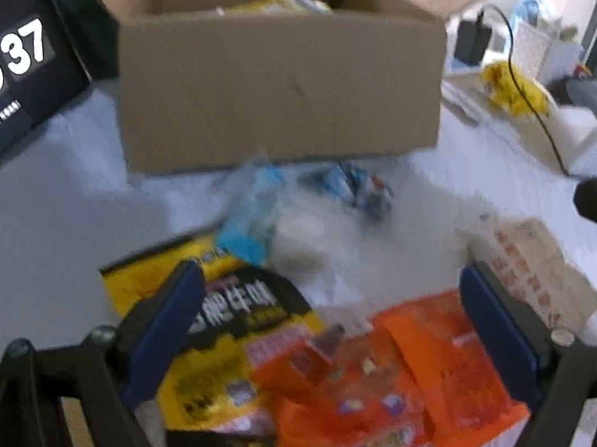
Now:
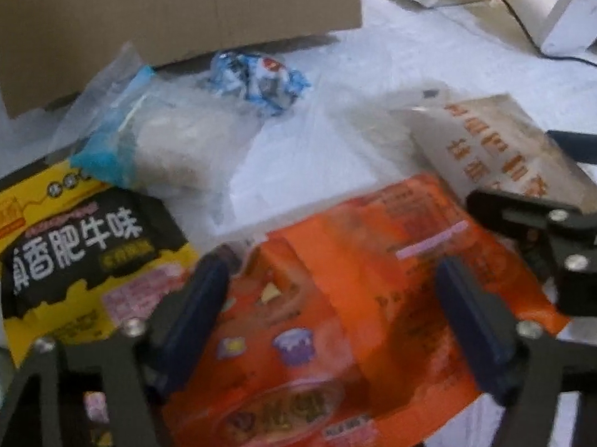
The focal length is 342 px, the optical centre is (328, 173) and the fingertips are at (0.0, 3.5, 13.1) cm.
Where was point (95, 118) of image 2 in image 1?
[229, 204]
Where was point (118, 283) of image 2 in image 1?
[257, 337]
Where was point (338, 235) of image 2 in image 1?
[417, 324]
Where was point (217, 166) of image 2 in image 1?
[332, 258]
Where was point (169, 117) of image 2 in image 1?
[303, 218]
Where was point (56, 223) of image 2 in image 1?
[205, 289]
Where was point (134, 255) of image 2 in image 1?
[273, 317]
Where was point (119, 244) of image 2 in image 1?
[260, 309]
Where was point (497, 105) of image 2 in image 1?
[530, 226]
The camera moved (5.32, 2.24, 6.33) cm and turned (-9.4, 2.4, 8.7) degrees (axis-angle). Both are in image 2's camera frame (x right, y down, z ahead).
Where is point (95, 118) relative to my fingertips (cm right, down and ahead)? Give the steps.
Match in image 1: (229, 204)
Lens distortion: too large to triangulate
Depth ~ 14.5 cm
Right of the camera ~ -12.1 cm
Down from the camera ~ -2.8 cm
From the fingertips = (right, down, depth) - fingertips = (-12.1, -2.8, 14.5) - (0.0, 3.5, 13.1) = (-12.1, -6.3, 1.4) cm
Would closing now pinch that exact spot? no
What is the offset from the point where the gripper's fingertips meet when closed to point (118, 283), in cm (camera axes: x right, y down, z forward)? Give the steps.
Match in image 1: (257, 337)
Lens distortion: too large to triangulate
Depth ~ 11.6 cm
Right of the camera ~ -8.7 cm
Down from the camera ~ 4.5 cm
From the fingertips = (right, down, depth) - fingertips = (-8.7, 4.5, 11.6) - (0.0, 3.5, 13.1) = (-8.7, 1.0, -1.5) cm
Would closing now pinch that exact spot? no
